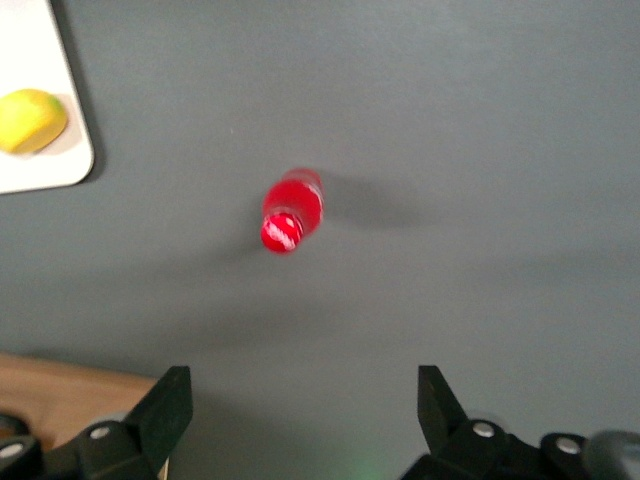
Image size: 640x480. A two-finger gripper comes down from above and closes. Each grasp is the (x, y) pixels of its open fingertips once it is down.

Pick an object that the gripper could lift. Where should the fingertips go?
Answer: [[255, 201], [326, 228]]

